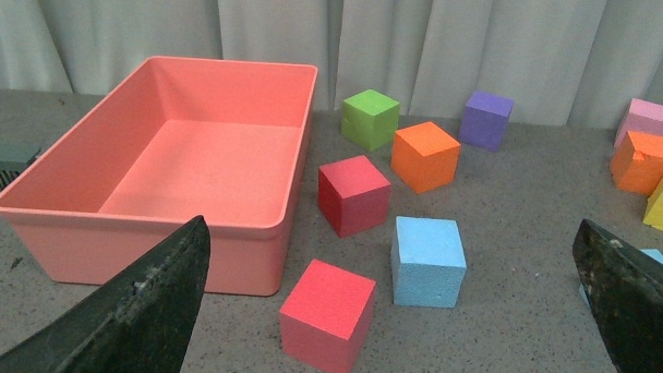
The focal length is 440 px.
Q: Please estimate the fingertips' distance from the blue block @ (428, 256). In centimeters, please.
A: 30.2 cm.
